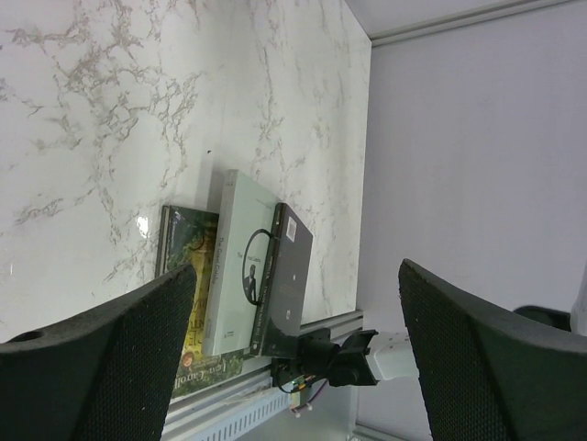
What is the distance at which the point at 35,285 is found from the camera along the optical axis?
0.296 m

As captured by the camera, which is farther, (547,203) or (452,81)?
(452,81)

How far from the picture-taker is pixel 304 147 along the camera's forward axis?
665 millimetres

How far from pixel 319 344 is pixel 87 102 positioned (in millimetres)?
505

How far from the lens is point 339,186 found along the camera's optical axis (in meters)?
0.798

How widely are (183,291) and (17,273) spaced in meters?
0.238

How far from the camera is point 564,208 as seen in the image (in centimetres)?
73.1

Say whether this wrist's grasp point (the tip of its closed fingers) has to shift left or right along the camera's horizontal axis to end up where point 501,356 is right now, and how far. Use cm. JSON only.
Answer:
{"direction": "right", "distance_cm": 4.3}

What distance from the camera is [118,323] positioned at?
3.39 inches

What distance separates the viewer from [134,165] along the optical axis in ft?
1.214

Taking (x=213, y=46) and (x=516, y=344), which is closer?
(x=516, y=344)

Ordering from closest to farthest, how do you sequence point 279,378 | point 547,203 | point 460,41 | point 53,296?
1. point 53,296
2. point 279,378
3. point 547,203
4. point 460,41

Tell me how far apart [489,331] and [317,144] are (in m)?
0.654

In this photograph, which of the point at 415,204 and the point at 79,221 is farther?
the point at 415,204

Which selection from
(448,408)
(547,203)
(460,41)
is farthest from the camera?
(460,41)

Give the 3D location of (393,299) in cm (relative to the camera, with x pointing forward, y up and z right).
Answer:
(89.7, -19.2, 23.8)

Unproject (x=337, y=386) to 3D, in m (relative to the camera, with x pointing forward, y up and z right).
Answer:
(0.602, -0.276, 0.064)

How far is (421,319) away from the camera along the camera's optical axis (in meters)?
0.119

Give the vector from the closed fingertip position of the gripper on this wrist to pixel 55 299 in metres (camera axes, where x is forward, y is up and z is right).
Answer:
(0.160, -0.049, -0.210)

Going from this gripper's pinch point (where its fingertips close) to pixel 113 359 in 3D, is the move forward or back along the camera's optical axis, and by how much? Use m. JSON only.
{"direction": "back", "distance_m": 0.066}

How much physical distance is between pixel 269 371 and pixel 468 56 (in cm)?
83.1

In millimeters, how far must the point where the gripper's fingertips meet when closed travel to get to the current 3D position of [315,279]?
573

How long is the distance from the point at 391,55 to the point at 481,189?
43.2cm

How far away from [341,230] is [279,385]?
36.1 centimetres

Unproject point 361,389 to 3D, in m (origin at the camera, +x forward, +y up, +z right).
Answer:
(0.912, -0.426, 0.161)

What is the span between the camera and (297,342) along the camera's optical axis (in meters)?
0.605

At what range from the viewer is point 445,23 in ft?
2.867
